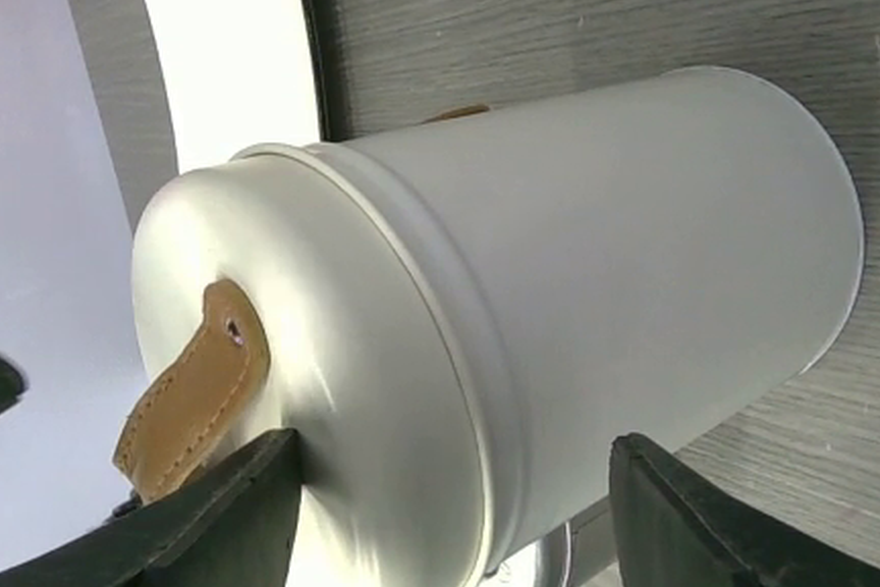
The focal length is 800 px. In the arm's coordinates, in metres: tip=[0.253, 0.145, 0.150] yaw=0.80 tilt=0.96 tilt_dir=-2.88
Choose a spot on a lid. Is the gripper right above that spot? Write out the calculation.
Lid: pixel (392, 537)
Going straight down, the gripper lands at: (454, 443)
Error right in the picture ≈ 0.005 m, after correcting for the viewing angle (in raw pixels, the point is left of the landing spot)
Error up in the picture ≈ -0.011 m
Picture right, in the arm's axes = (cos(yaw), sin(yaw)) = (cos(0.80), sin(0.80)) = (0.697, 0.717)
Picture up, in the arm's axes = (-sin(yaw), cos(yaw)) = (-0.717, 0.697)
Move = error right * picture right + error up * picture up = 0.005 * (0.697, 0.717) + (-0.011) * (-0.717, 0.697) = (0.011, -0.004) m
New position = tip + move = (0.253, 0.145) + (0.011, -0.004) = (0.264, 0.141) m
Length of the move = sqrt(0.011^2 + (-0.004)^2) = 0.012 m
Lined up (within 0.02 m)? 0.012 < 0.02, so yes
